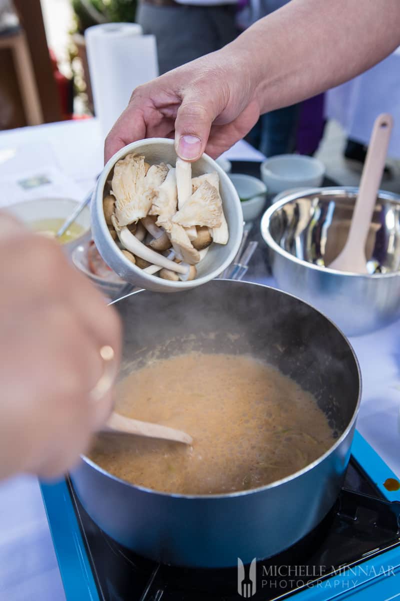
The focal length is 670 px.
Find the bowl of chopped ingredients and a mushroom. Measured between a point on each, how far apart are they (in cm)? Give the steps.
Bowl of chopped ingredients: pixel (165, 217), depth ≈ 57.3 cm
Mushroom: pixel (185, 189), depth ≈ 58.3 cm
Gap across the image ≈ 3.1 cm
Depth gap = 58.3 - 57.3 = 1.0 cm
Straight-line distance = √(gap across the image² + depth gap²) = √(3.1² + 1.0²) = 3.3 cm
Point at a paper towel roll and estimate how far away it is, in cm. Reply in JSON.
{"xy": [118, 66], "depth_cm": 105.3}
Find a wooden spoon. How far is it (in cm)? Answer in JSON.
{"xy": [366, 199], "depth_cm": 78.0}
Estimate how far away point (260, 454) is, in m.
0.601
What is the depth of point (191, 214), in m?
0.577
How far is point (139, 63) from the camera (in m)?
1.064
